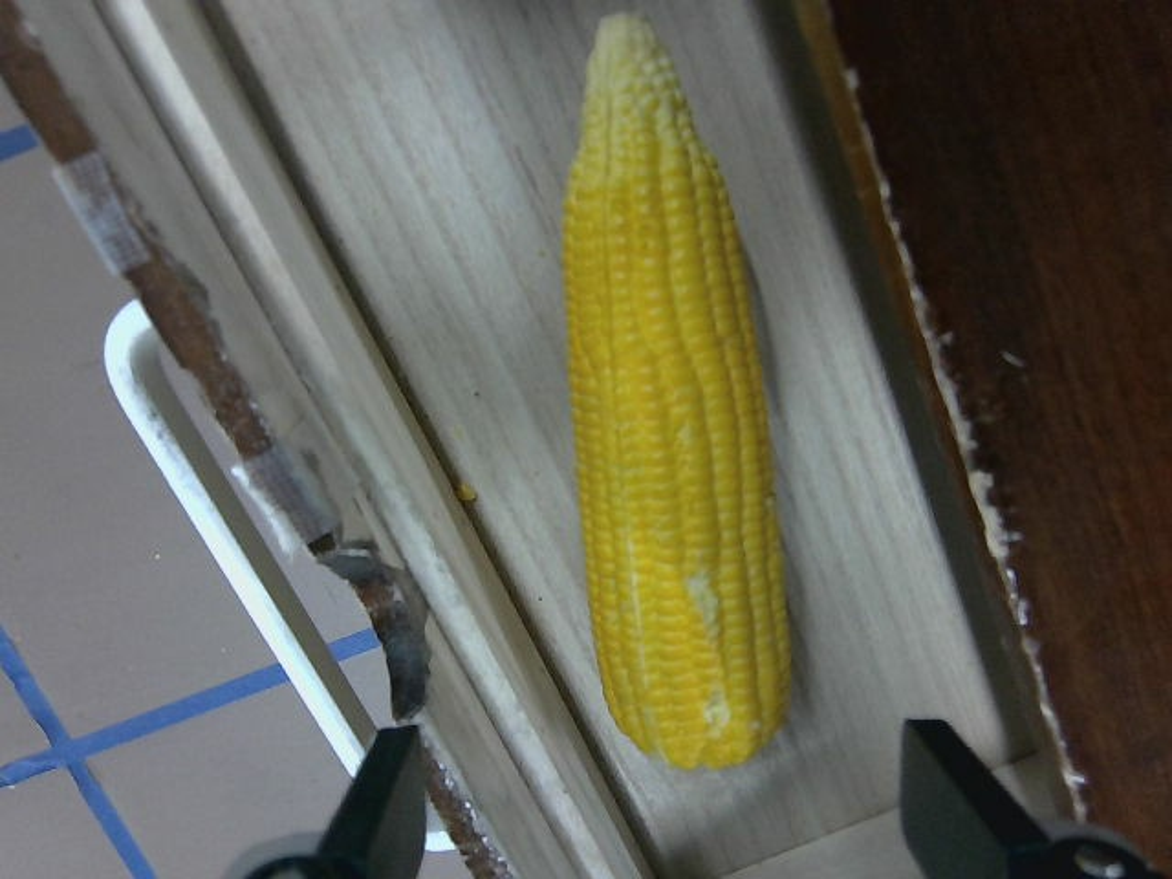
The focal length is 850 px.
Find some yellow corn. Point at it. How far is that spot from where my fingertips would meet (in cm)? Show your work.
Where the fingertips would meet: at (656, 747), depth ≈ 16.0 cm
Yellow corn: at (682, 539), depth ≈ 20.3 cm
Forward = object depth - fingertip depth = 20.3 - 16.0 = 4.3 cm
Right of the fingertips ≈ 0.9 cm
Down from the fingertips ≈ -3.4 cm
Distance = √(forward² + right² + down²) = √(4.3² + 0.9² + (-3.4)²) = 5.6 cm
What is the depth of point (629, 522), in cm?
20.4
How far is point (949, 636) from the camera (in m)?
0.27
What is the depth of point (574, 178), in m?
0.20
